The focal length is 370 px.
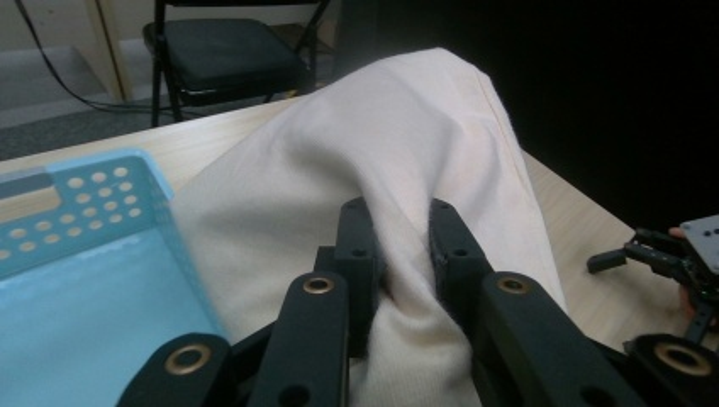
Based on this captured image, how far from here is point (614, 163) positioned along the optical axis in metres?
0.937

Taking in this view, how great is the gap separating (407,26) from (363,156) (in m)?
1.505

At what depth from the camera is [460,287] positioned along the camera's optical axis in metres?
0.079

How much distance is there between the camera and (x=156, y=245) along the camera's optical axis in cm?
32.9

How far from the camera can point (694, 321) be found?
34.3cm

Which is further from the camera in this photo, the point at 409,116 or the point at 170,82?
the point at 170,82

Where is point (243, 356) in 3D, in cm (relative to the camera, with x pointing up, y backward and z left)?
(-2.7, -6.5, 2.1)

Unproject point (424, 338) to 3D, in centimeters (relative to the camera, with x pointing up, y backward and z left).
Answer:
(-2.8, -7.5, -1.3)

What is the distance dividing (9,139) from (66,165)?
4.332 feet

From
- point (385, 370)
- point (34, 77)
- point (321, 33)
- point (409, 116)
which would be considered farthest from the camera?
point (321, 33)

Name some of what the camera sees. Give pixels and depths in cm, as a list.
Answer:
- basket (85, 280): 29.5 cm

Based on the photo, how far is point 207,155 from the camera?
42.5 cm

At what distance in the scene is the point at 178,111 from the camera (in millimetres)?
976

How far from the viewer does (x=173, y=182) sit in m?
0.386

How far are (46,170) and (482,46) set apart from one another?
120.7 cm

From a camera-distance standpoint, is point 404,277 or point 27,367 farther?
point 27,367

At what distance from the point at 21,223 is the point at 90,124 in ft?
4.301

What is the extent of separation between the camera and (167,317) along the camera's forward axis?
0.288 m
